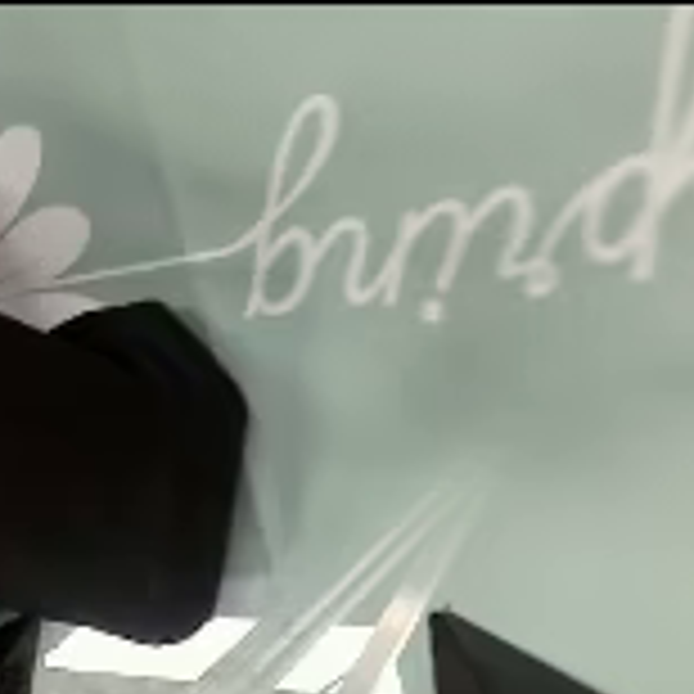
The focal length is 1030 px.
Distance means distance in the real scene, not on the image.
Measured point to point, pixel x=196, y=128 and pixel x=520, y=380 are 81 millimeters apart.
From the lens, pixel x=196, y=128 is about 210 millimeters away.
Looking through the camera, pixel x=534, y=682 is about 159 millimeters away.
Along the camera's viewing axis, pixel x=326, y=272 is 206 millimeters out.
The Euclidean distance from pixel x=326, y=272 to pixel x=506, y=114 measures 46 millimeters.
